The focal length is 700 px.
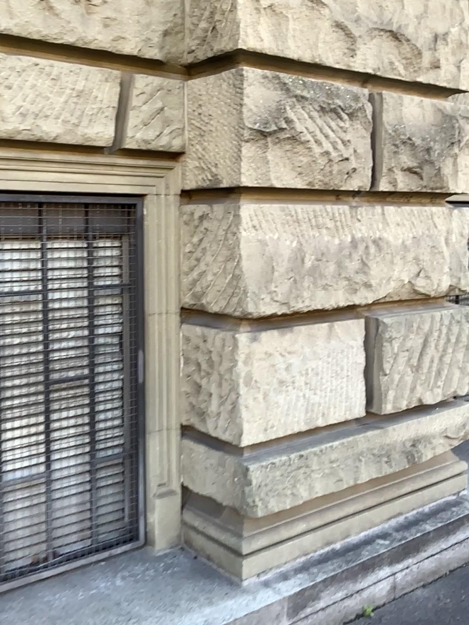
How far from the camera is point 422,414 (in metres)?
3.45

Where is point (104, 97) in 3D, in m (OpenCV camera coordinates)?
(-0.49, -0.82, 2.63)

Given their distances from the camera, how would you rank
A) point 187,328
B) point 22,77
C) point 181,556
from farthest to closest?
point 181,556, point 187,328, point 22,77

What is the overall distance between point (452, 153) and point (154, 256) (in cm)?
157

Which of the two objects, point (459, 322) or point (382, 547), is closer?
point (382, 547)

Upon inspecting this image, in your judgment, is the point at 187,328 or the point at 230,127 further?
the point at 187,328

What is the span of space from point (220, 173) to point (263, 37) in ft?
1.85

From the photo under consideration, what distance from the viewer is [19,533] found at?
2.87 meters

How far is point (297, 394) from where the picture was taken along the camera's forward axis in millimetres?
2958

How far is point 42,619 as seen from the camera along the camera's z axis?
259 centimetres

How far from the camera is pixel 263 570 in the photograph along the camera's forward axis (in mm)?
2924

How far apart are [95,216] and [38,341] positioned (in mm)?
556

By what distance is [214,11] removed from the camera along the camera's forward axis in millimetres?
2675

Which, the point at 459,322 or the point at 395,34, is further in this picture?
the point at 459,322

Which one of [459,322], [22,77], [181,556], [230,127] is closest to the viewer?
[22,77]

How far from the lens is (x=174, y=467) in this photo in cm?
304

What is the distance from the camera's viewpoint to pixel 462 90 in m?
3.42

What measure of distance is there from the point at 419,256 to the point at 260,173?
106 cm

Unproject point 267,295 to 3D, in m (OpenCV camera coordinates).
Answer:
(0.13, -0.07, 2.76)

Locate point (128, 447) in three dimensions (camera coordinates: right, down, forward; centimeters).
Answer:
(-45, 58, 303)

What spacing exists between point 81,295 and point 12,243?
1.19 ft

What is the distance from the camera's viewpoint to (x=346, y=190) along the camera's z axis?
2962 millimetres

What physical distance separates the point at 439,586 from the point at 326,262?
1.64 metres
